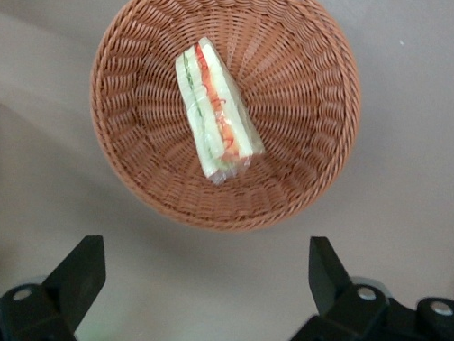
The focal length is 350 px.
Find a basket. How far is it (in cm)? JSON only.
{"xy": [323, 80], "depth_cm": 39.4}
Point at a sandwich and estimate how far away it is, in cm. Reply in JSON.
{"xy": [215, 114], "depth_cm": 33.3}
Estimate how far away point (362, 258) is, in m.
0.477
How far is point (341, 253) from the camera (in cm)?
47.8
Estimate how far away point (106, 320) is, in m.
0.547
